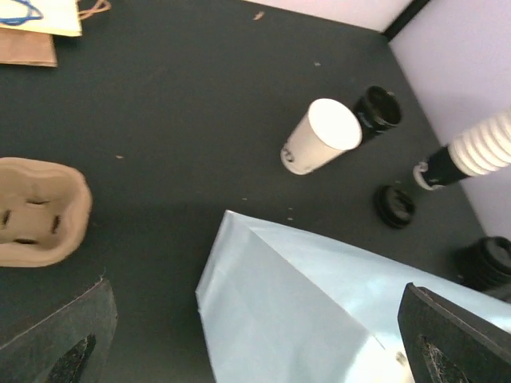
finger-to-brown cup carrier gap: 336 mm
